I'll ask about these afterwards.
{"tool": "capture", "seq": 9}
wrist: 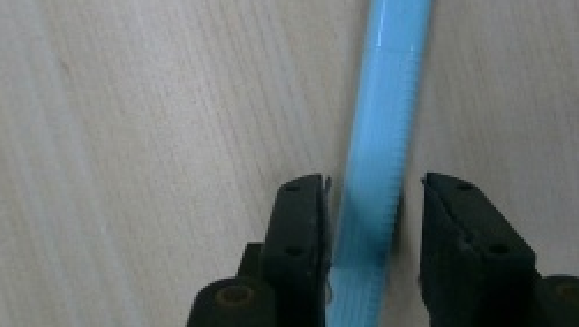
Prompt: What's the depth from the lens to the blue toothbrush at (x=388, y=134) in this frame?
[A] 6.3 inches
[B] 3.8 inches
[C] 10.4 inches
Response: [B] 3.8 inches

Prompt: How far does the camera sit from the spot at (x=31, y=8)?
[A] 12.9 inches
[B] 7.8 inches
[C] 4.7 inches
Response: [C] 4.7 inches

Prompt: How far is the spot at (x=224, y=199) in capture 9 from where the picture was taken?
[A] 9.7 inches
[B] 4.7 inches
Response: [B] 4.7 inches

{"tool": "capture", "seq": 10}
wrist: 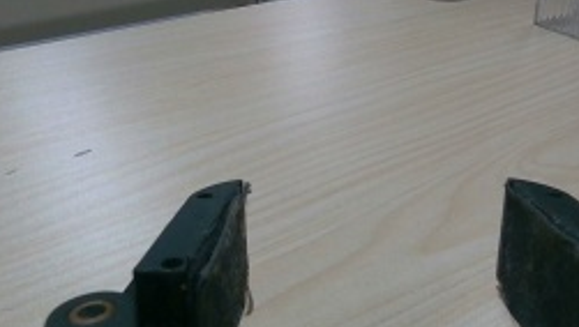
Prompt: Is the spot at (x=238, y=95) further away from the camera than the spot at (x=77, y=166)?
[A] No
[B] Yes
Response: [B] Yes

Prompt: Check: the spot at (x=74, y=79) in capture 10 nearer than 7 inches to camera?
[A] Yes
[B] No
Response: [B] No

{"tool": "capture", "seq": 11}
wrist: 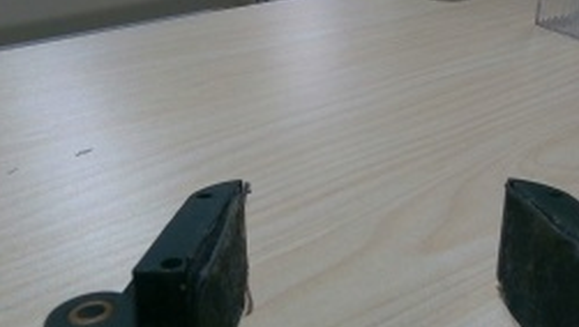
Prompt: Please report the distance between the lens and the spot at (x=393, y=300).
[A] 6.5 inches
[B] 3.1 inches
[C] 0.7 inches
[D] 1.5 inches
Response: [A] 6.5 inches

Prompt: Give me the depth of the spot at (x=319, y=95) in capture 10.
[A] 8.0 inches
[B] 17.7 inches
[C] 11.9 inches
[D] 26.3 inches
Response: [C] 11.9 inches

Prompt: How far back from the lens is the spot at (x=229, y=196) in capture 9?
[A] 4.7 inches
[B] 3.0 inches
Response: [A] 4.7 inches

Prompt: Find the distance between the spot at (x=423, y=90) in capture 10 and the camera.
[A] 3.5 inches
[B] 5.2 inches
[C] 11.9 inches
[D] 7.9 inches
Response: [C] 11.9 inches

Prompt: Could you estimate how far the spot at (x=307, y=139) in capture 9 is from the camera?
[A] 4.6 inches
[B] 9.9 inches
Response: [A] 4.6 inches

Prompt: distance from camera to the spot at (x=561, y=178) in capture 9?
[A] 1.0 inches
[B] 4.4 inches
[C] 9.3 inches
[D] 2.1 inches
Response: [B] 4.4 inches

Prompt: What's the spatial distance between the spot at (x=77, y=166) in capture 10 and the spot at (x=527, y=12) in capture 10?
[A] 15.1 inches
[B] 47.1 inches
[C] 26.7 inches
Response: [A] 15.1 inches

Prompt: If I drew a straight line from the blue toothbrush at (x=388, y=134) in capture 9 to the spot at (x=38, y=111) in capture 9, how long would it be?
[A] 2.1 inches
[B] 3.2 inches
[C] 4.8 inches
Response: [B] 3.2 inches

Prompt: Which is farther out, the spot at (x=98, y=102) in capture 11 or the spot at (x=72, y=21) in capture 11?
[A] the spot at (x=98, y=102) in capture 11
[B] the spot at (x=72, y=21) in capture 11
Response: [B] the spot at (x=72, y=21) in capture 11

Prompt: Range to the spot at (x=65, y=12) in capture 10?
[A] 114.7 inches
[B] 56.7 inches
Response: [B] 56.7 inches

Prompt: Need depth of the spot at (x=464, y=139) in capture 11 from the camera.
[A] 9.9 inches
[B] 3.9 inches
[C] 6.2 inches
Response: [A] 9.9 inches

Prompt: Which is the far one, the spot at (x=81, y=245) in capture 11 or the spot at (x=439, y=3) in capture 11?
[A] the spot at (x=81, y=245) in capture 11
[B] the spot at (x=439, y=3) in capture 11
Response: [B] the spot at (x=439, y=3) in capture 11

